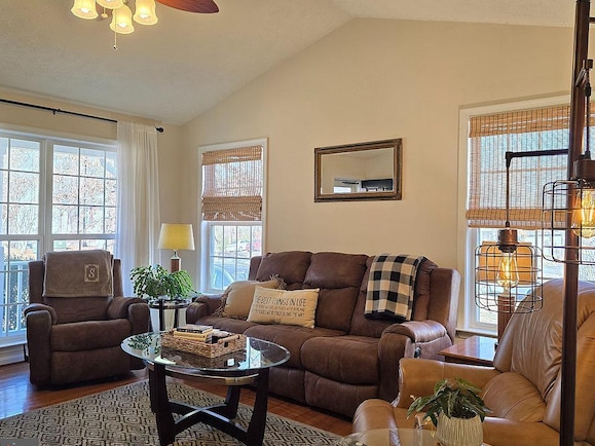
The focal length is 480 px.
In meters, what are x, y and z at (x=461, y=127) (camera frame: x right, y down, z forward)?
(1.27, -0.73, 3.76)

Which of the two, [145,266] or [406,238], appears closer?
[406,238]

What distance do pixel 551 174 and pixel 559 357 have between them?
5.93ft

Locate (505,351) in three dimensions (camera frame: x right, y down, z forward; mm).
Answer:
(1021, 635, 2413)

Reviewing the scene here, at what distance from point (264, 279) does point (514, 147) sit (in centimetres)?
235

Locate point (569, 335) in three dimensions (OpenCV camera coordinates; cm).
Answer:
(80, 33, 144)

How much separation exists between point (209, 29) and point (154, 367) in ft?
9.12

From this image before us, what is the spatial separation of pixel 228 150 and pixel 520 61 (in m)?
3.08

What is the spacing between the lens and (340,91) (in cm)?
448

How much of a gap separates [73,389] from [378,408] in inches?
105

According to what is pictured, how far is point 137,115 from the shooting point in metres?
5.42

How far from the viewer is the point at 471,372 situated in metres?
2.41

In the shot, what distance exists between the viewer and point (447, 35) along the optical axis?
12.6 ft

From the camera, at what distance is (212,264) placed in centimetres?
567

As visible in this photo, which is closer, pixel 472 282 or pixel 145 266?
pixel 472 282

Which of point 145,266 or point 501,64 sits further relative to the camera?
point 145,266

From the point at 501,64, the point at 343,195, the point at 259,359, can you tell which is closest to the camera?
the point at 259,359

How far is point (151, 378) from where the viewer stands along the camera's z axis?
10.4 ft

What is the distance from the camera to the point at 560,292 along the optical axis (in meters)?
2.17

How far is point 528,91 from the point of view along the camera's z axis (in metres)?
3.45

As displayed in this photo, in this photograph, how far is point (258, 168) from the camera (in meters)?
5.14

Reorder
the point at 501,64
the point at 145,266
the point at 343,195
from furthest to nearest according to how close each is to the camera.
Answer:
the point at 145,266, the point at 343,195, the point at 501,64

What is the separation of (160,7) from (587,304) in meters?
3.50
